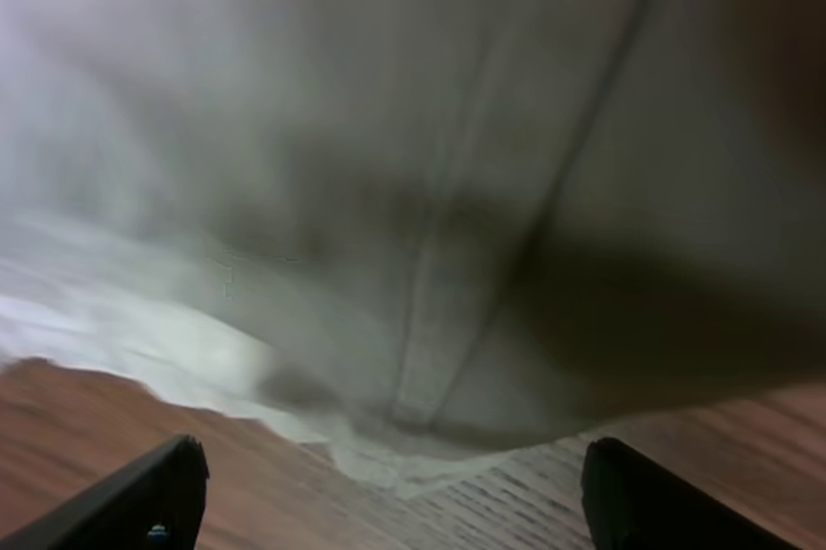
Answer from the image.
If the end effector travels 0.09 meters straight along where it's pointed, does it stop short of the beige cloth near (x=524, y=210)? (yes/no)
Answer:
No
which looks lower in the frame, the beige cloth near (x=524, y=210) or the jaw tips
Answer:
The jaw tips
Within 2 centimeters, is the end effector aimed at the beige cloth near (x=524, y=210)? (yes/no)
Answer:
No
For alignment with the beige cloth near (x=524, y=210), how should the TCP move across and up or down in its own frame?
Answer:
Right 0.032 meters, then up 0.035 meters
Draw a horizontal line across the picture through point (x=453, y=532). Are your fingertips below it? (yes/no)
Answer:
No
